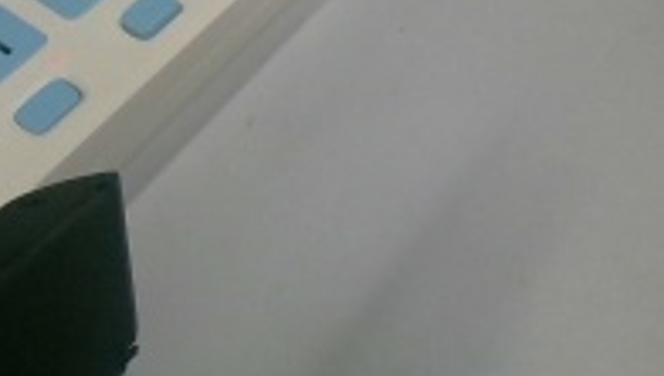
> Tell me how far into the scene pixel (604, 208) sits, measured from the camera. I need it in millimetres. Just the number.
245
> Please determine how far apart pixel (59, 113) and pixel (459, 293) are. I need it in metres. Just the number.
0.129
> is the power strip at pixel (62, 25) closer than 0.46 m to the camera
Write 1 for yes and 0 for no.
1
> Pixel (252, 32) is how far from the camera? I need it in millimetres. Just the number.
264
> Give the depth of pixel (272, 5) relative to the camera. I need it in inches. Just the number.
10.3
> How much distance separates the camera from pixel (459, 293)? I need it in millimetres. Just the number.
229
